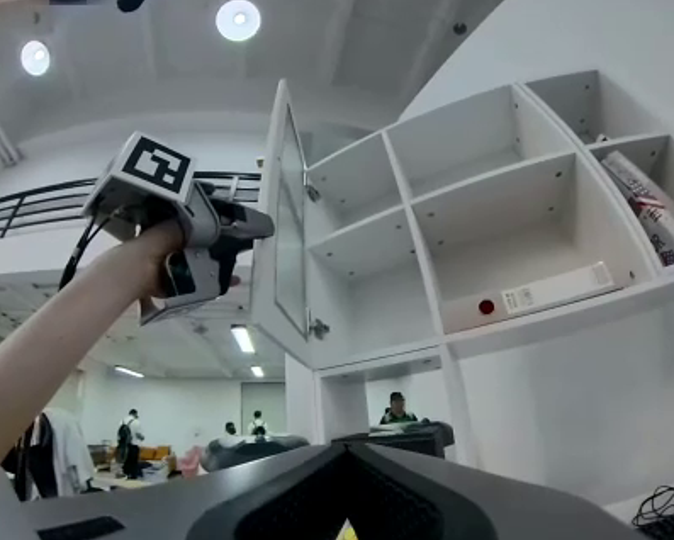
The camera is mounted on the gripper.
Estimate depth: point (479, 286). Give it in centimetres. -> Approx. 62.9 centimetres
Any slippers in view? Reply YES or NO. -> NO
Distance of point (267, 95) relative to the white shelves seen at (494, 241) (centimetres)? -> Approx. 407.4 centimetres
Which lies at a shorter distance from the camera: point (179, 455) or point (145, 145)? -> Point (145, 145)
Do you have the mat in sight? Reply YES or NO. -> NO
